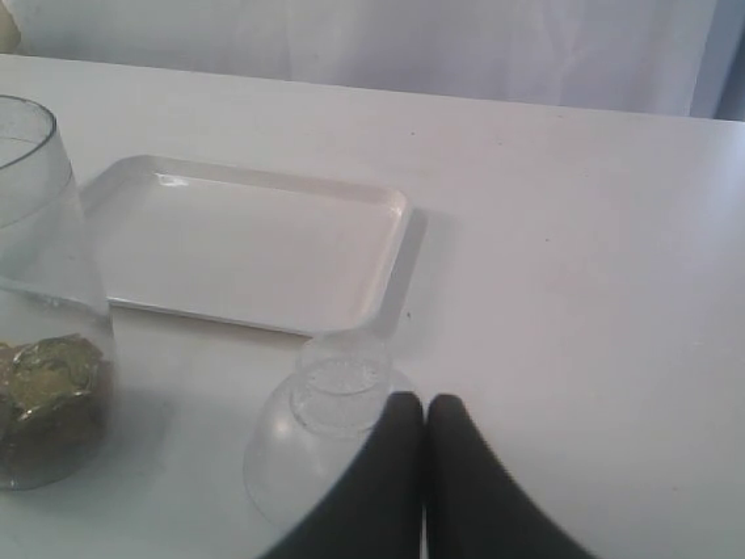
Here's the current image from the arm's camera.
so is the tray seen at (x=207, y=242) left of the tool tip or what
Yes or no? yes
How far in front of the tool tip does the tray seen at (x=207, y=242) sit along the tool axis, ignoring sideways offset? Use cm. About 34.5 centimeters, forward only.
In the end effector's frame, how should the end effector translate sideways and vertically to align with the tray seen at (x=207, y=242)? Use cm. Move the gripper 14.7 centimeters left and 5.6 centimeters down.
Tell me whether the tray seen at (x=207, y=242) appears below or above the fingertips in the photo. The tray seen at (x=207, y=242) appears above the fingertips in the photo.
